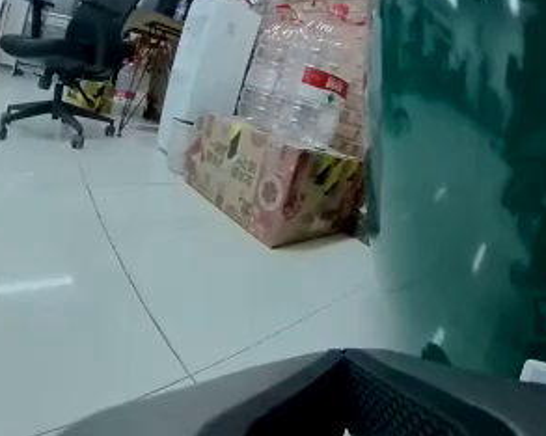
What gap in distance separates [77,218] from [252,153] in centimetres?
52.1

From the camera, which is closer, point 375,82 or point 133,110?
point 375,82

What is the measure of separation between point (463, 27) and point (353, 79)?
750 mm

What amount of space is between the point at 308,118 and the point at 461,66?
0.69 meters

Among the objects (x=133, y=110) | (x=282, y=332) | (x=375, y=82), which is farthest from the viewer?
(x=133, y=110)

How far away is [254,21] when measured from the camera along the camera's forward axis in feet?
4.18

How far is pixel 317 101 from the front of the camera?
2.746 ft

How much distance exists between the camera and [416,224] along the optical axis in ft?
1.00

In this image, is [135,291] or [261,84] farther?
[261,84]

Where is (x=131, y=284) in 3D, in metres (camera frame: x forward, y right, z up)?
(0.542, -0.281, -0.129)

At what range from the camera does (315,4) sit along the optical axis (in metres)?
1.13

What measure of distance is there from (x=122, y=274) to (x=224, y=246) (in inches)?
11.11

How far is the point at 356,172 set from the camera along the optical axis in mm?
945

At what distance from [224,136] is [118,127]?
1.23 m

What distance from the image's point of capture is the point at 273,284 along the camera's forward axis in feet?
2.16

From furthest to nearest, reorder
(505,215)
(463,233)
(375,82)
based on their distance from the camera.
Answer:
(375,82)
(463,233)
(505,215)

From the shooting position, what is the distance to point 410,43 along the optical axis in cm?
25.6

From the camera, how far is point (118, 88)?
1.95m

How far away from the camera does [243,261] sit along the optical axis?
2.377ft

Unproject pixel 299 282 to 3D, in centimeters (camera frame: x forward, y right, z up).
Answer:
(68.6, 6.1, -16.0)

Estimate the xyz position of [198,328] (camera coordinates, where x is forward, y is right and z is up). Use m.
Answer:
(0.478, -0.133, -0.190)

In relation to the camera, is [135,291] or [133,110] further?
[133,110]

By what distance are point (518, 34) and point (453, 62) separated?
2.80 inches
